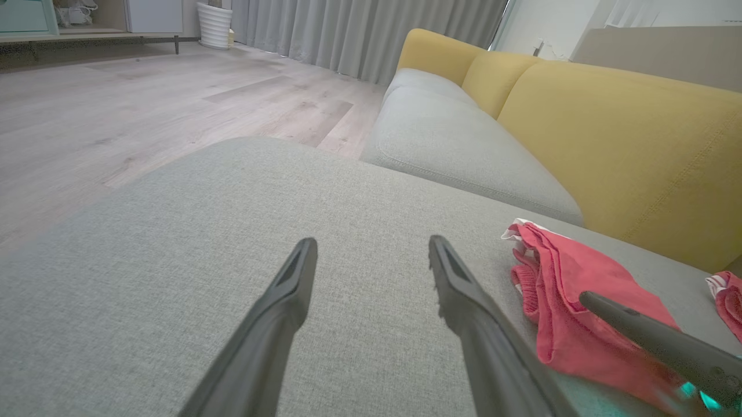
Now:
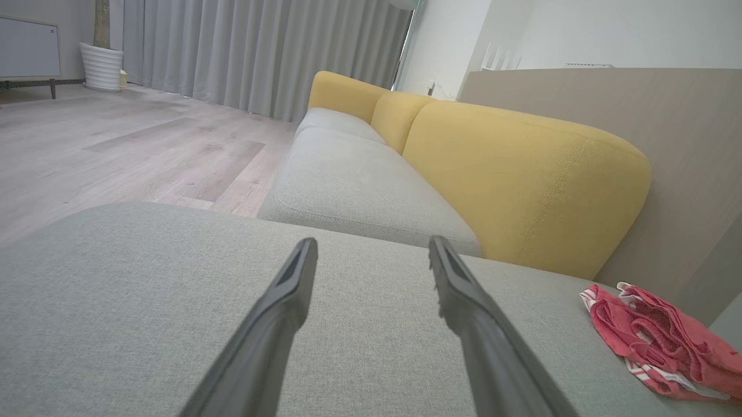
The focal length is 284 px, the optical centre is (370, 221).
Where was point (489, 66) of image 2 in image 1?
[616, 22]
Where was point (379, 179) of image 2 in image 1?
[477, 139]
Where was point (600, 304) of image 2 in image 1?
[730, 291]
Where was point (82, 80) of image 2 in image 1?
[198, 38]
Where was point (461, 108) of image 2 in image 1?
[576, 70]
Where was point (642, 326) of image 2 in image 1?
out of view
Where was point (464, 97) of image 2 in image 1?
[579, 58]
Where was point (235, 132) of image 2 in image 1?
[326, 91]
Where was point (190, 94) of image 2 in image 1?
[287, 53]
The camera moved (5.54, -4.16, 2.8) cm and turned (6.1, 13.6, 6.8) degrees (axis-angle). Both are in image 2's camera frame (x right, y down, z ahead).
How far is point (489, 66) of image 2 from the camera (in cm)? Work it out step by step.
Match in image 1: (616, 22)
Lens distortion: too large to triangulate
Estimated depth ≈ 174.7 cm
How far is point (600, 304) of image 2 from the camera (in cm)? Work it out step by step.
Match in image 1: (730, 291)
Lens distortion: too large to triangulate
Estimated depth ≈ 42.1 cm
